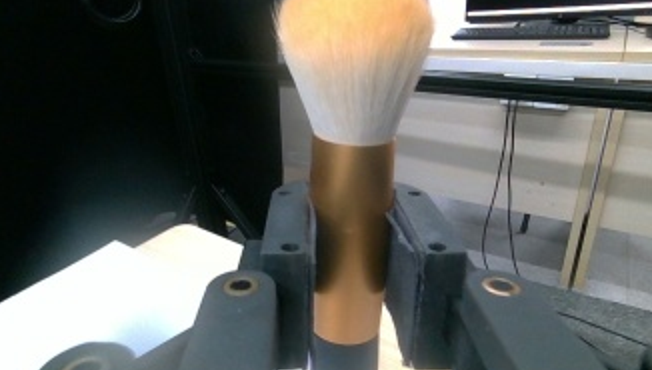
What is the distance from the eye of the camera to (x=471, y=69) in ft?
3.478

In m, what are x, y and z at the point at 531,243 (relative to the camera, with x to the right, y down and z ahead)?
(0.749, 0.213, 1.615)

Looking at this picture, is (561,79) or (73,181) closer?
(561,79)

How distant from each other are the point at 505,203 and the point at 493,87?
609mm

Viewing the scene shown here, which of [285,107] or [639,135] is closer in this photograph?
[639,135]

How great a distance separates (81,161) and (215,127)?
16.65 inches

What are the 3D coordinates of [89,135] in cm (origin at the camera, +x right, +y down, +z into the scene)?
(-72.7, -15.3, 130.1)

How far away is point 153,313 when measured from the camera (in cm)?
42.4

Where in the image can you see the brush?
(351, 231)

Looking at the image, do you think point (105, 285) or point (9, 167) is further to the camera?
point (9, 167)

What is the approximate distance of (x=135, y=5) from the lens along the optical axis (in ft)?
4.402

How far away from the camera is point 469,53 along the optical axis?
121.8 centimetres

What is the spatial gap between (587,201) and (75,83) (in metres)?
1.518

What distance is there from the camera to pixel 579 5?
4.473ft

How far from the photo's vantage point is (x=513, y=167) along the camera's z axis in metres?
1.336

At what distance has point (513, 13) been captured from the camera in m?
1.470

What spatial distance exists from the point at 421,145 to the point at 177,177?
884mm

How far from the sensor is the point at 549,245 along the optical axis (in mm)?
1594
